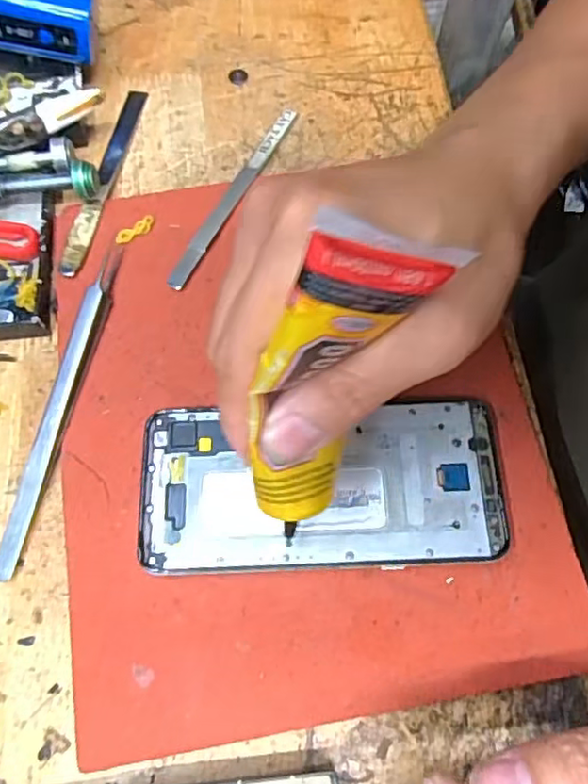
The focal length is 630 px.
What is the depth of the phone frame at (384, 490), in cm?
26.3
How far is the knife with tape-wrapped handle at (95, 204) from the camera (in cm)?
32.6
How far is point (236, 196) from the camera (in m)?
0.32
